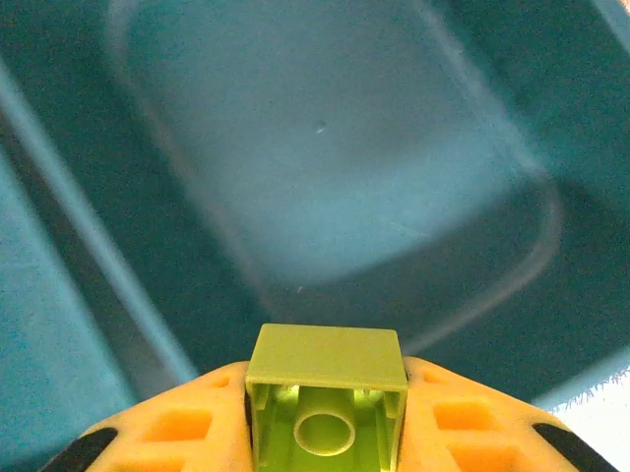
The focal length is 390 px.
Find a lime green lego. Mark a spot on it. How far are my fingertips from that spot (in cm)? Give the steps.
Where the fingertips would meet: pixel (322, 382), depth ~ 9.3 cm
Lime green lego: pixel (327, 387), depth ~ 7.6 cm
Forward = object depth - fingertip depth = 7.6 - 9.3 = -1.7 cm
Right of the fingertips ~ 0.1 cm
Down from the fingertips ~ -0.5 cm
Distance = sqrt(forward**2 + right**2 + down**2) = sqrt((-1.7)**2 + 0.1**2 + (-0.5)**2) = 1.8 cm
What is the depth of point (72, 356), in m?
0.197
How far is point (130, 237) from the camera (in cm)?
13.4
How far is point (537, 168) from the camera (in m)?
0.159
